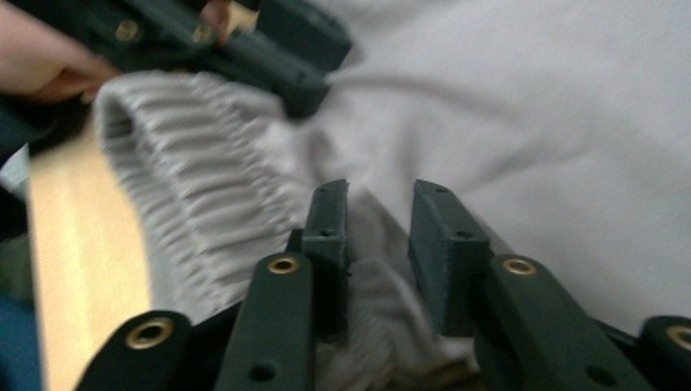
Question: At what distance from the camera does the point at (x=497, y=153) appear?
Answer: Roughly 13.1 cm from the viewpoint.

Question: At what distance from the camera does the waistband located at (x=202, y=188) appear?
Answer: Roughly 9.6 cm from the viewpoint.

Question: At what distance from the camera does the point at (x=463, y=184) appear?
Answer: Roughly 12.5 cm from the viewpoint.

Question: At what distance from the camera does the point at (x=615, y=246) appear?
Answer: Roughly 11.4 cm from the viewpoint.

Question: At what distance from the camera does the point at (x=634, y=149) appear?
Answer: Roughly 12.0 cm from the viewpoint.

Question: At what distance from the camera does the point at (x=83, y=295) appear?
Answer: Roughly 15.0 cm from the viewpoint.

